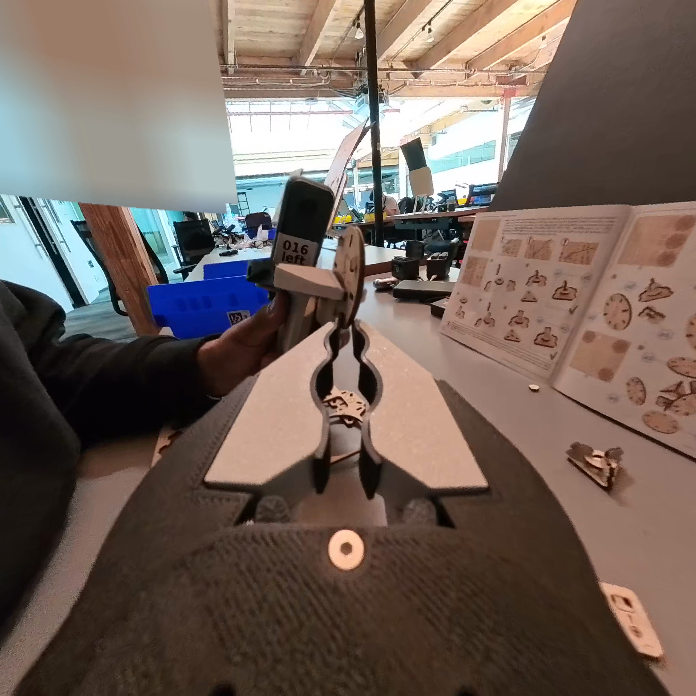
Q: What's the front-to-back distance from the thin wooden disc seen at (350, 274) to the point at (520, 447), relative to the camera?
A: ~83 millimeters
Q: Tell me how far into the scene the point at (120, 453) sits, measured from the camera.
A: ~273 millimeters
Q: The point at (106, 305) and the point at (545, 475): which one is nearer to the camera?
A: the point at (545, 475)
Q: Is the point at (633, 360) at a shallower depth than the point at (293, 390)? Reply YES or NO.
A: NO
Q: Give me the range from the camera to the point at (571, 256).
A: ~281 millimeters
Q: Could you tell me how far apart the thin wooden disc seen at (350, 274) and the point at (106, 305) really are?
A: ~5177 millimeters
